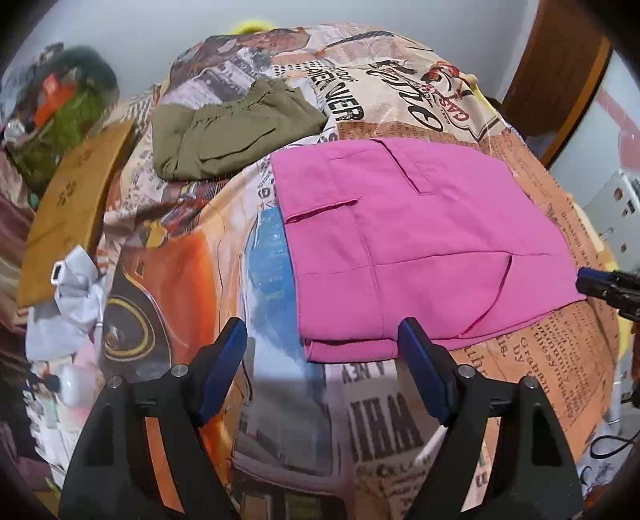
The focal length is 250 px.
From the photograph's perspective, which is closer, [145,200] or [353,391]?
[353,391]

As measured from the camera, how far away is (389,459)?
7.9 centimetres

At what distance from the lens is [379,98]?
300mm

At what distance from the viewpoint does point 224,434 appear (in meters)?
0.108

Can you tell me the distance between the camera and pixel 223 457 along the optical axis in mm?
96

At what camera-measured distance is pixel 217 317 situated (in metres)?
0.173

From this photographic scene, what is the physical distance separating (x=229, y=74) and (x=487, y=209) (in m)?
0.609

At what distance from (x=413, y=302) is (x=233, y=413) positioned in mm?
121

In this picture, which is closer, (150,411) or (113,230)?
(150,411)

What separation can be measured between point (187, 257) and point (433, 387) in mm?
246

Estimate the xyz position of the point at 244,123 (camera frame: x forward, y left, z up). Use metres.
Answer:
(0.326, 0.118, 0.208)

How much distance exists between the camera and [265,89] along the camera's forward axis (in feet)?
1.138

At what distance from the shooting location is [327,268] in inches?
5.31

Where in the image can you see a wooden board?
(67,207)

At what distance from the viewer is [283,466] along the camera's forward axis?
3.42 inches

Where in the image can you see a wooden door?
[560, 72]

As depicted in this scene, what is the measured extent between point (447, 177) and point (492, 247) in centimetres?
6.9

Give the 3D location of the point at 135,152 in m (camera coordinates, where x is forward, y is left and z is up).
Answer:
(0.341, 0.356, 0.203)
